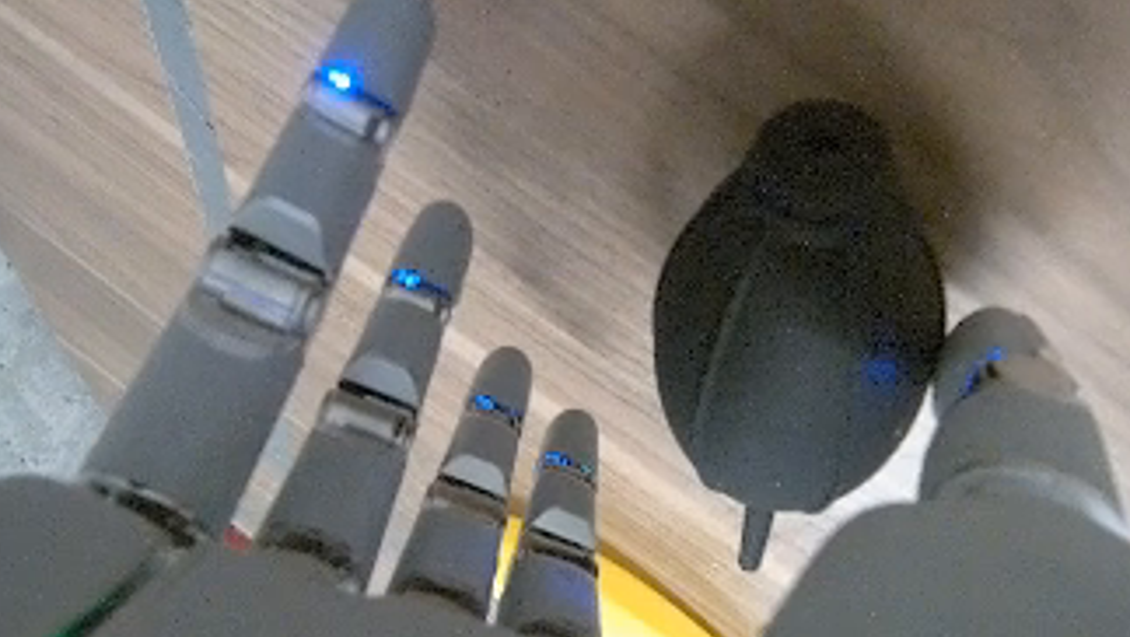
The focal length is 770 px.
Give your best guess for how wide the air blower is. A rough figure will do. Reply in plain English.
50 mm wide.
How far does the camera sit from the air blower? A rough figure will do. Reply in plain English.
That's 120 mm.
